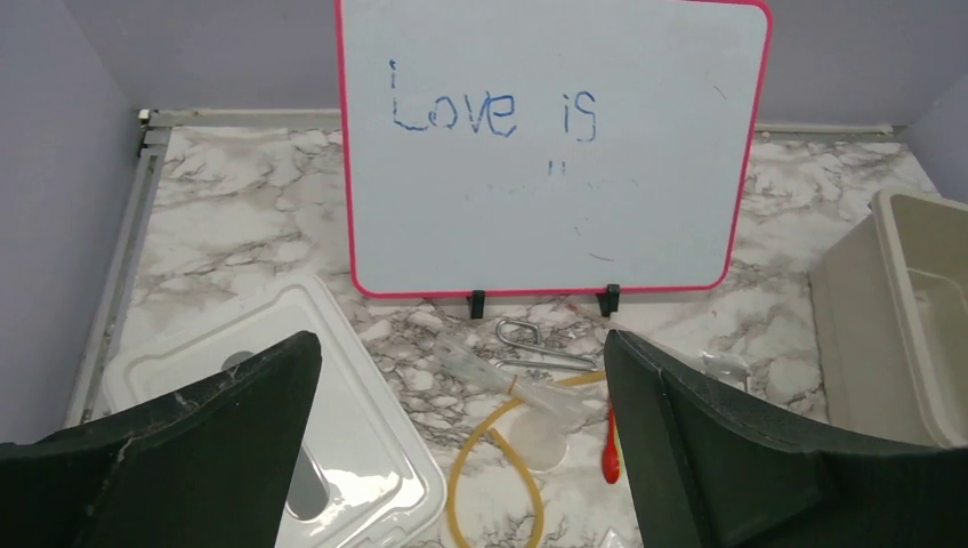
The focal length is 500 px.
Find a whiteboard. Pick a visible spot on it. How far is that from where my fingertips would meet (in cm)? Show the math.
Where the fingertips would meet: pixel (464, 342), depth ≈ 14.9 cm
Whiteboard: pixel (549, 117), depth ≈ 48.3 cm
Forward = object depth - fingertip depth = 48.3 - 14.9 = 33.4 cm
Right of the fingertips ≈ 6.7 cm
Down from the fingertips ≈ -17.8 cm
Straight-line distance = √(forward² + right² + down²) = √(33.4² + 6.7² + (-17.8)²) = 38.4 cm
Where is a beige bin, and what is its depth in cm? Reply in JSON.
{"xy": [888, 279], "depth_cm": 48.0}
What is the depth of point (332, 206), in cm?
58.6
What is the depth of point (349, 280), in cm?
54.4
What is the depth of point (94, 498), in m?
0.062
